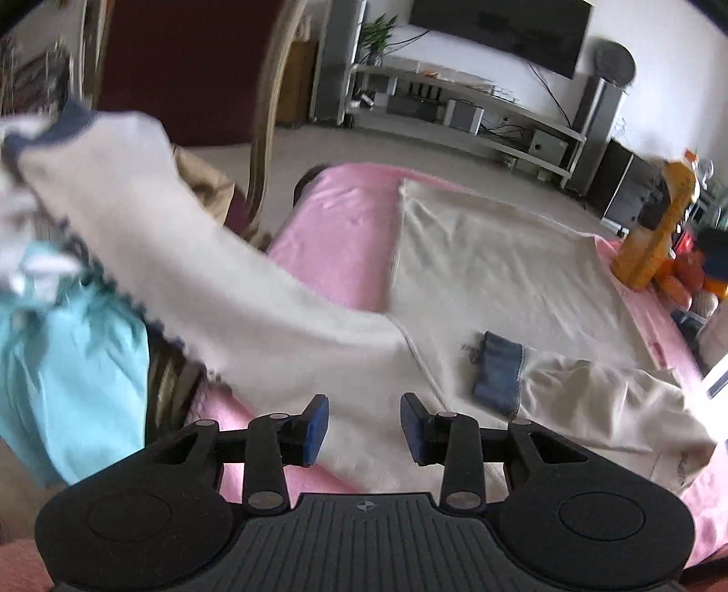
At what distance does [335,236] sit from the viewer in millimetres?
417

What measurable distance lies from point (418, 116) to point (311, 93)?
736 millimetres

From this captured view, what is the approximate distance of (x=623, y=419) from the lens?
27.1 centimetres

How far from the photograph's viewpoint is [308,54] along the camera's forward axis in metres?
1.604

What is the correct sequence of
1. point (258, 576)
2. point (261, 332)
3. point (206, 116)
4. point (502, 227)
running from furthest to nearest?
point (502, 227) → point (206, 116) → point (261, 332) → point (258, 576)

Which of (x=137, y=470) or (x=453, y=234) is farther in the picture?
(x=453, y=234)

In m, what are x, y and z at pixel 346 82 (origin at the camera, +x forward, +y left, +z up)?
(1.797, 0.138, 1.548)

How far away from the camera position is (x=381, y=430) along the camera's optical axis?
23.9 cm

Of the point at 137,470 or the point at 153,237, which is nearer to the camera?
the point at 137,470

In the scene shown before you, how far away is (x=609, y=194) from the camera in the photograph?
70.78 inches

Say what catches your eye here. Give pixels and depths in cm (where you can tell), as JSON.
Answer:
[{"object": "light blue garment", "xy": [68, 373]}, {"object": "blue cuff", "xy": [75, 120]}, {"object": "cream long-sleeved shirt", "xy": [491, 264], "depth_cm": 43.2}, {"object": "pink table cover", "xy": [346, 227], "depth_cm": 43.4}]

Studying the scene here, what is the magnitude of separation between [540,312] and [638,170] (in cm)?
225.8

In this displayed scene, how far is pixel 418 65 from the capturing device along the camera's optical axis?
1.757 metres

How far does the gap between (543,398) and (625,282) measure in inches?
16.56

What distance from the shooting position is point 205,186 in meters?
0.318

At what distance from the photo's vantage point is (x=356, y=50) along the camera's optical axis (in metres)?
1.695

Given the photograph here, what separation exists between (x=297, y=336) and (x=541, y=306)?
1.005 ft

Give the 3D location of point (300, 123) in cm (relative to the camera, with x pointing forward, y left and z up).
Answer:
(195.9, 44.7, 132.3)
